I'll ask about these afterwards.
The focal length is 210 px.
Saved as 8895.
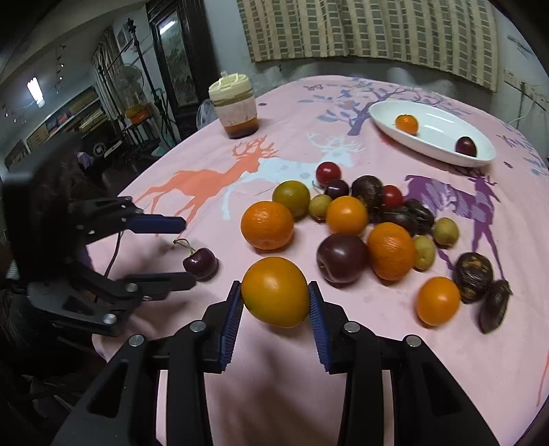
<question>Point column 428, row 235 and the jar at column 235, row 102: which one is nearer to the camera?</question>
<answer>point column 428, row 235</answer>
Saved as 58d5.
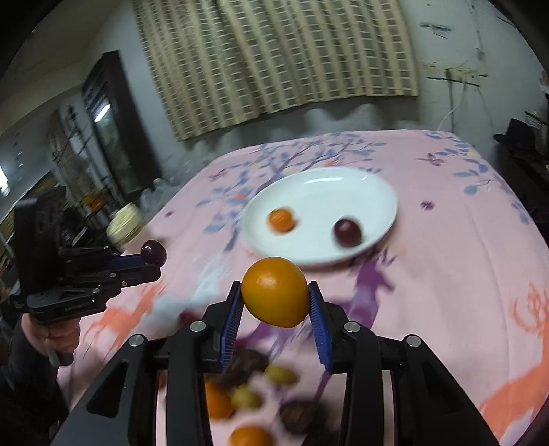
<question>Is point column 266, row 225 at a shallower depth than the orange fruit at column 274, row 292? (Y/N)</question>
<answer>N</answer>
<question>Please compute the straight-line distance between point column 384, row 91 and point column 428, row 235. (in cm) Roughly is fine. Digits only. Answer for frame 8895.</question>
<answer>52</answer>
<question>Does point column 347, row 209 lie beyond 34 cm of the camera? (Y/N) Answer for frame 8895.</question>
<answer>N</answer>
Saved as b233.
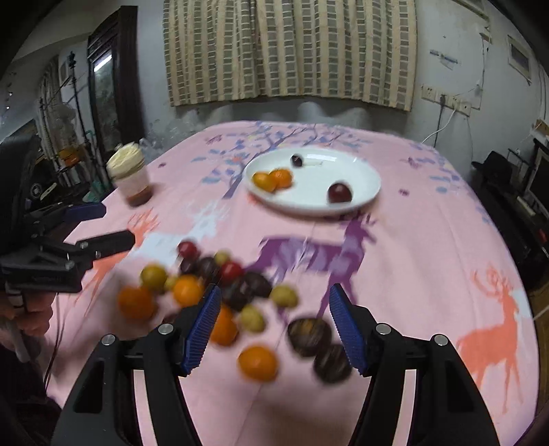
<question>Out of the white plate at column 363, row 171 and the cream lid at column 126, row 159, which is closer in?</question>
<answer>cream lid</answer>
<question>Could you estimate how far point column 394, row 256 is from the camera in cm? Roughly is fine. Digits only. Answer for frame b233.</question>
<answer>25</answer>
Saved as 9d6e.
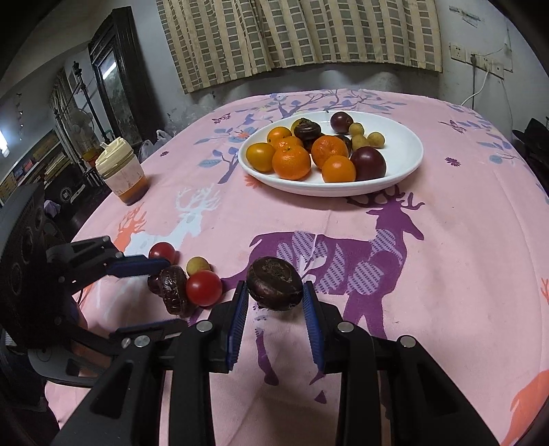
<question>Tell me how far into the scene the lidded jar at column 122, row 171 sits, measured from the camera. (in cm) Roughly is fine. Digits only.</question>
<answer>29</answer>
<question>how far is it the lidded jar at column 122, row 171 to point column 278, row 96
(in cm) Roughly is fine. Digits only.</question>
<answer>52</answer>
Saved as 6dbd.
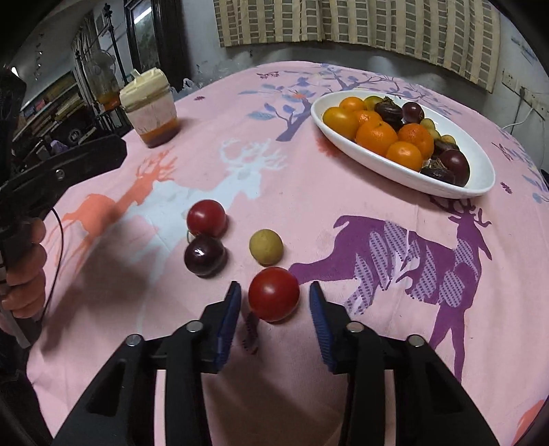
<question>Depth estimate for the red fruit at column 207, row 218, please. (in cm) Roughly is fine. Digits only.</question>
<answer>15</answer>
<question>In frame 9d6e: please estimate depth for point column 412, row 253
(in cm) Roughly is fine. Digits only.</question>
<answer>15</answer>
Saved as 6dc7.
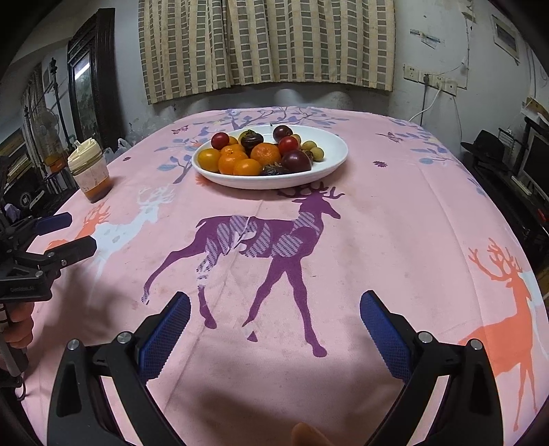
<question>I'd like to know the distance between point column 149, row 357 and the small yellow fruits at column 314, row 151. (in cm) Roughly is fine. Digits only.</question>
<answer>34</answer>
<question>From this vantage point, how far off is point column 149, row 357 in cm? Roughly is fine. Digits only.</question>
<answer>6</answer>
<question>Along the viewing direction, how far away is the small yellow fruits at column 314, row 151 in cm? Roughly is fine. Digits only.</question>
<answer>32</answer>
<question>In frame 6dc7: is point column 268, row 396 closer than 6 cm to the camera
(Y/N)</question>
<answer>N</answer>
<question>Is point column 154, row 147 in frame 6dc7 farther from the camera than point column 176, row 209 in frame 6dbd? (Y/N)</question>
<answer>Y</answer>
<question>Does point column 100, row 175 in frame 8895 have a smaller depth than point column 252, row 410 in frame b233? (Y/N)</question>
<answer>N</answer>
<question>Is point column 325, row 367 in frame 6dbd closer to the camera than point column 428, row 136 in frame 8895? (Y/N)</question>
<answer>Y</answer>
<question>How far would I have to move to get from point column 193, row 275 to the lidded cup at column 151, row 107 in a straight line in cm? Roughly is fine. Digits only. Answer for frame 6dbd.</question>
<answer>26</answer>
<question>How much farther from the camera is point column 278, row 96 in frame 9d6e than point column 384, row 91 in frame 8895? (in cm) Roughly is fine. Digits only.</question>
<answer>13</answer>
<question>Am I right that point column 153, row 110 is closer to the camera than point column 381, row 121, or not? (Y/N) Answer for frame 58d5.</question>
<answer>N</answer>
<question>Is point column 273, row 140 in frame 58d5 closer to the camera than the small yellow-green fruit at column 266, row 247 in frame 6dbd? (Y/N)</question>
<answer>N</answer>
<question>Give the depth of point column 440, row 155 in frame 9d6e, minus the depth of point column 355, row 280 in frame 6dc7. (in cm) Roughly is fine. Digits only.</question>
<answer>6</answer>
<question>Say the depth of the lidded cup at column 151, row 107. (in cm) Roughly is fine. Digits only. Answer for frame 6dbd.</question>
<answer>22</answer>
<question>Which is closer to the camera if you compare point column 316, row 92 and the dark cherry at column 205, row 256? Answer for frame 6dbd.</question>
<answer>dark cherry at column 205, row 256</answer>
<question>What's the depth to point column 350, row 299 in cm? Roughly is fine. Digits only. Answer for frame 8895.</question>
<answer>15</answer>
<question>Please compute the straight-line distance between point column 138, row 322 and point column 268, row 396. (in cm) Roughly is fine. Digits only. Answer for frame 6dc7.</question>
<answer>13</answer>
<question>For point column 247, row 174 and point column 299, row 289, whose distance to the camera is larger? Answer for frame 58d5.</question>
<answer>point column 247, row 174</answer>
